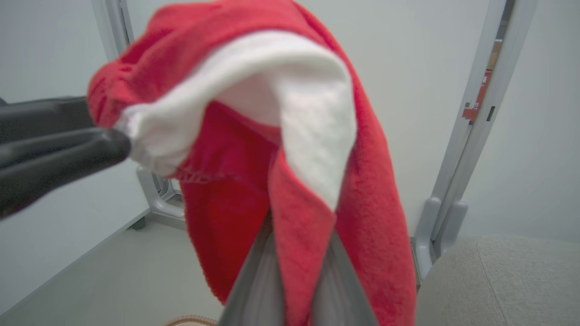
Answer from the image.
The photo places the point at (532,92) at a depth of 46.1 centimetres.
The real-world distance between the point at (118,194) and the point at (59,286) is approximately 31.1 centimetres.
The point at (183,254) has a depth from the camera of 73.4 centimetres.
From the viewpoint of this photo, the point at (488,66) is 47.4 centimetres away.
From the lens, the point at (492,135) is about 51.9 centimetres away.
